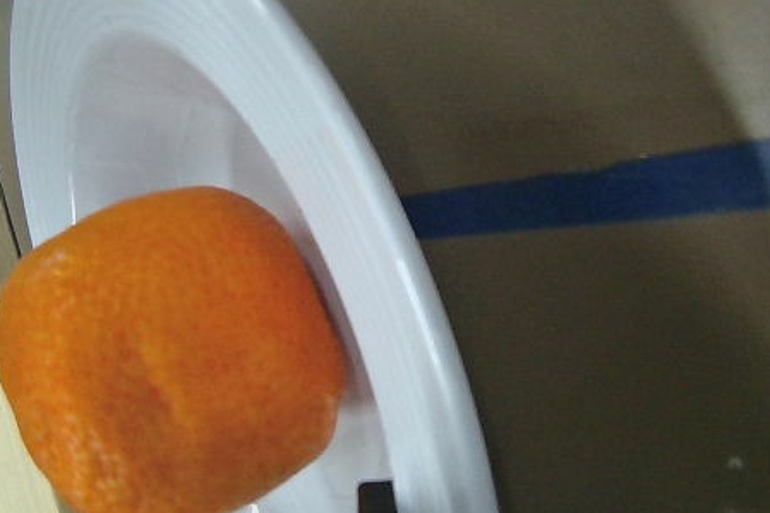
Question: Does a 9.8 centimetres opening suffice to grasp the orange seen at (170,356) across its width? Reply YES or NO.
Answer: YES.

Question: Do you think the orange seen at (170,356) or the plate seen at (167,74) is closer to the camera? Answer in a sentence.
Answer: Comparing the orange seen at (170,356) with the plate seen at (167,74), the nearer to the camera is the orange.

